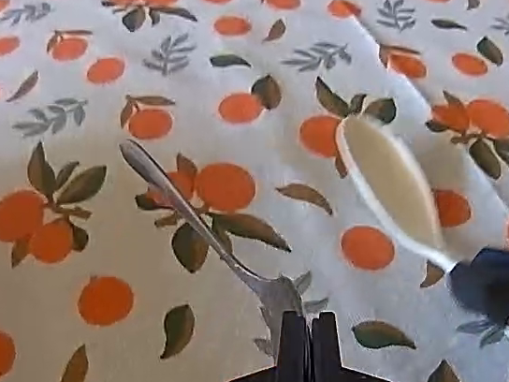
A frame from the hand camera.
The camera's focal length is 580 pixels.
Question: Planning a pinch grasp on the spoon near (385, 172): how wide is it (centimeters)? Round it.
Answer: 3

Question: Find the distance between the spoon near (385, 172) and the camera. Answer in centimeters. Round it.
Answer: 23

